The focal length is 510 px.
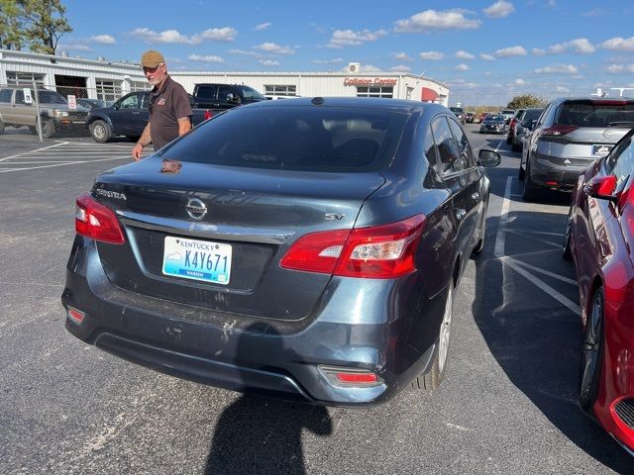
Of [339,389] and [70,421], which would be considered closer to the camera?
[339,389]

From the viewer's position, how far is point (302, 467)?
88.2 inches

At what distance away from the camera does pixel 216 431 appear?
247 cm

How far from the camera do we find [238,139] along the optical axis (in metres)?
2.96

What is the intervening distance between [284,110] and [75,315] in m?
1.74

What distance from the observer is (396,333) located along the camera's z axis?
2078 millimetres

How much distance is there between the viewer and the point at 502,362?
3215 mm

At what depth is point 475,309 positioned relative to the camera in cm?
408

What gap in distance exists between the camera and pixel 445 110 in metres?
3.72

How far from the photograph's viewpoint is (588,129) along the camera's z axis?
7293 millimetres

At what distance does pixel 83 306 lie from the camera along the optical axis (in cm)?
245

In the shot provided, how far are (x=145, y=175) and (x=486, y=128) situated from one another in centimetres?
3571

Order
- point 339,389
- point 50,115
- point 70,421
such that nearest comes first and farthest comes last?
point 339,389, point 70,421, point 50,115

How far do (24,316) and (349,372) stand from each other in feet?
9.18

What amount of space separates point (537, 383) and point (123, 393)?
93.3 inches

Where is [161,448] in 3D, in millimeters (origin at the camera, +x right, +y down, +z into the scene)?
(-718, 980, 2342)

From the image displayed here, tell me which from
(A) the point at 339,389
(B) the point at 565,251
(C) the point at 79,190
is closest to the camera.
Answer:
(A) the point at 339,389

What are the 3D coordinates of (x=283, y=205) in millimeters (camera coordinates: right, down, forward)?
(-135, -131, 2061)

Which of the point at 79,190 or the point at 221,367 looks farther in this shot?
the point at 79,190

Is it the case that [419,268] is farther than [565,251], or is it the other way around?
[565,251]

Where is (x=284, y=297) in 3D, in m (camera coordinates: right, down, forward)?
(-0.13, 0.25, 2.08)

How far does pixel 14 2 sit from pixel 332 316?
52.4 metres

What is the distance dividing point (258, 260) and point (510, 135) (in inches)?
875
